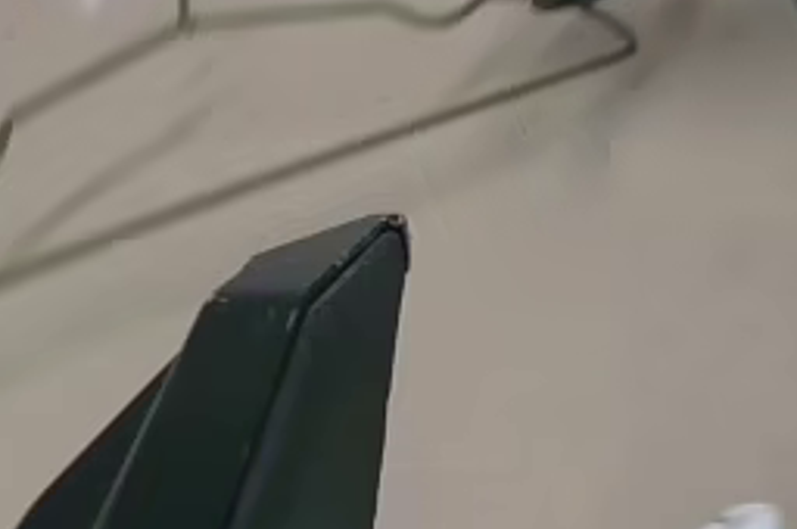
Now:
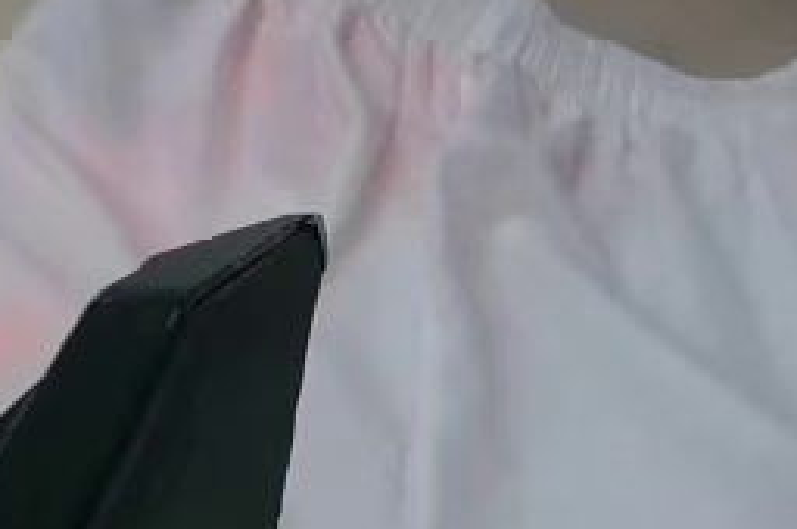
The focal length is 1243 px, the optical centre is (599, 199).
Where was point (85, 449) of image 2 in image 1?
on the gripper
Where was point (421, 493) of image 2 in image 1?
out of view
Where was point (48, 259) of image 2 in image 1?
out of view
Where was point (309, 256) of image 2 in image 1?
on the gripper
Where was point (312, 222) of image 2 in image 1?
on the gripper
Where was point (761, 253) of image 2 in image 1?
out of view
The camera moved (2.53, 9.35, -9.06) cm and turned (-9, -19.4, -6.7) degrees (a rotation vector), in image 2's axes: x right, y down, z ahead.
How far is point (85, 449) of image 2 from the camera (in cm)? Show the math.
In image 1: it moves with the camera, so can't triangulate
Depth by eye: about 6.7 cm
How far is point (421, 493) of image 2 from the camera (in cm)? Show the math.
In image 1: out of view, so can't triangulate
Depth by eye: about 29.0 cm
